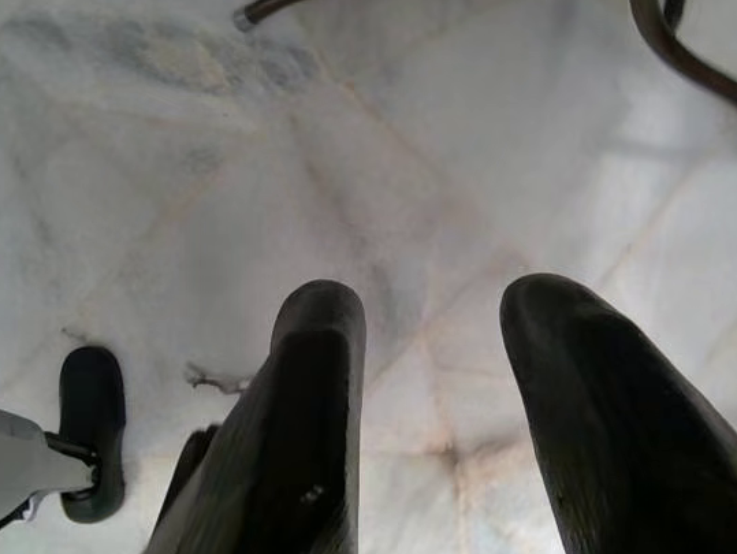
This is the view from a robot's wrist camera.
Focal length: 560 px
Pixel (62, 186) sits 645mm from the camera.
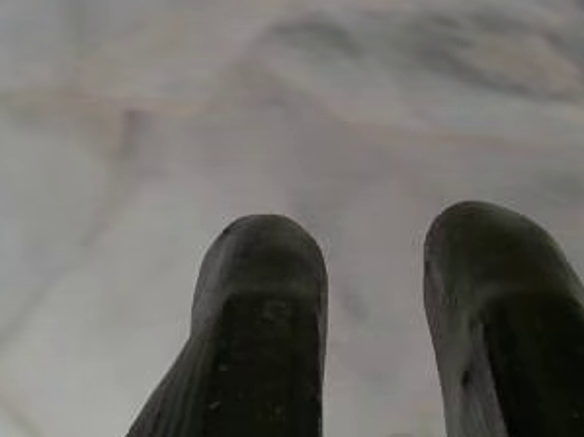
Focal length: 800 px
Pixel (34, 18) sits 795mm from the camera.
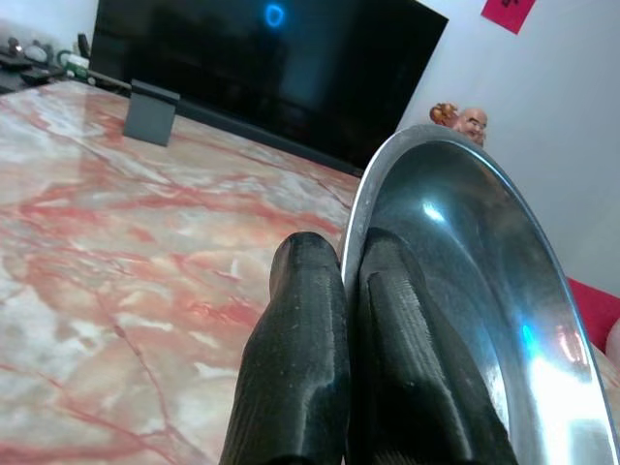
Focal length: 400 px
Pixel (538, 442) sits 179mm from the camera.
